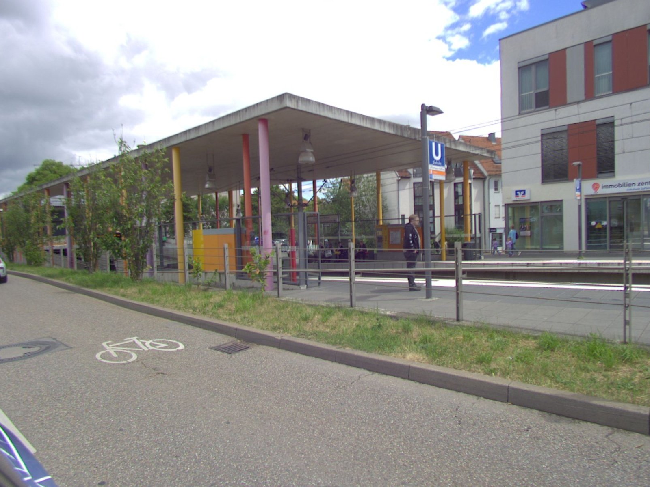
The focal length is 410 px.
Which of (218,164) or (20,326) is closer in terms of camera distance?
(20,326)

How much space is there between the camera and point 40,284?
13.9 metres

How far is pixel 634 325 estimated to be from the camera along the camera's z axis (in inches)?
209

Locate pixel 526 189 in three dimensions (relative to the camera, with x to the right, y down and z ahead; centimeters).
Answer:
(1155, -301, 2302)

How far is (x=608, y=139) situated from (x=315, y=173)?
51.3 ft

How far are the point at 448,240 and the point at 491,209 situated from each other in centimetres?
679

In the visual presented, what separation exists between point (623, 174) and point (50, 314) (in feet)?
78.4

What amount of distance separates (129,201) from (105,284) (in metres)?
2.43

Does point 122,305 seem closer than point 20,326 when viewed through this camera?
No

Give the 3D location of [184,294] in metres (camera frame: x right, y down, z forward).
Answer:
(-3.38, 1.19, 9.81)

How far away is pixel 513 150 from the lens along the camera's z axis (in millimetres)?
23429

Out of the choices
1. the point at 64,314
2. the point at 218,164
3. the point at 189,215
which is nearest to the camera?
the point at 64,314

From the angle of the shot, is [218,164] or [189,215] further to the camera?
[189,215]

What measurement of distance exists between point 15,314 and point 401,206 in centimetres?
3506

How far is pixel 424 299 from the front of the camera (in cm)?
853

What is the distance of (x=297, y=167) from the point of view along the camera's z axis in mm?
20604

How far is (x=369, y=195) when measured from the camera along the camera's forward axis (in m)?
42.0

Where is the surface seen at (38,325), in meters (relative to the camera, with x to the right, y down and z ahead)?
(-5.25, 1.47, 7.54)

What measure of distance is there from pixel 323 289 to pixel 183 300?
4.17m

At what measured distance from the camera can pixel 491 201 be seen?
43479 mm

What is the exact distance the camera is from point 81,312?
8.68 meters

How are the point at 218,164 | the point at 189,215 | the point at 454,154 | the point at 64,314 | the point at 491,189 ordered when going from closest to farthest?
the point at 64,314
the point at 454,154
the point at 218,164
the point at 491,189
the point at 189,215

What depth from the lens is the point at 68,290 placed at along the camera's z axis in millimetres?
11925
